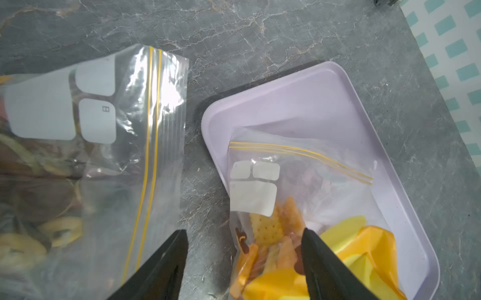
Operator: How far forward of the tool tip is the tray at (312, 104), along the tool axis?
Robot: 203 millimetres or so.
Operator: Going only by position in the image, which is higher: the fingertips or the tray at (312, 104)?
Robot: In the image, the tray at (312, 104) appears higher than the fingertips.
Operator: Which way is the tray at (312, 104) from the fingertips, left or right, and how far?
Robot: Probably 110 millimetres right.
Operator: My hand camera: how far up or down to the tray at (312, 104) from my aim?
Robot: Should be 22 millimetres up.
